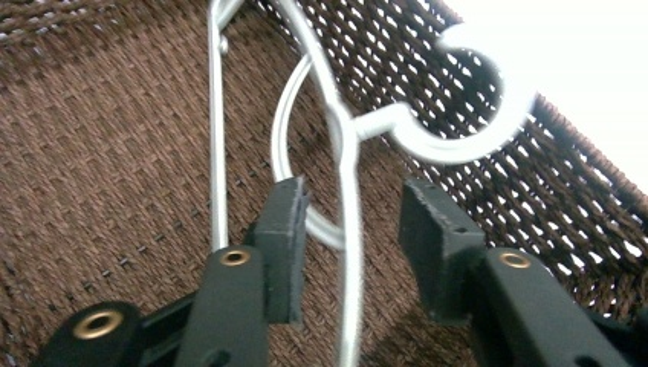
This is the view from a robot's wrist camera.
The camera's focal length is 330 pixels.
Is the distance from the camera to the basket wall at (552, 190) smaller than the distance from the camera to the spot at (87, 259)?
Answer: yes
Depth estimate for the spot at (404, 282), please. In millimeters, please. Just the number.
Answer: 231
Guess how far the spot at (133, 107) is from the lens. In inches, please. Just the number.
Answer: 10
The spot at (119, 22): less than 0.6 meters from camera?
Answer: yes
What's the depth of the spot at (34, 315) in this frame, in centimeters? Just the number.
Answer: 19
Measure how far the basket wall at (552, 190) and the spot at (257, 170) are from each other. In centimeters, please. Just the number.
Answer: 18
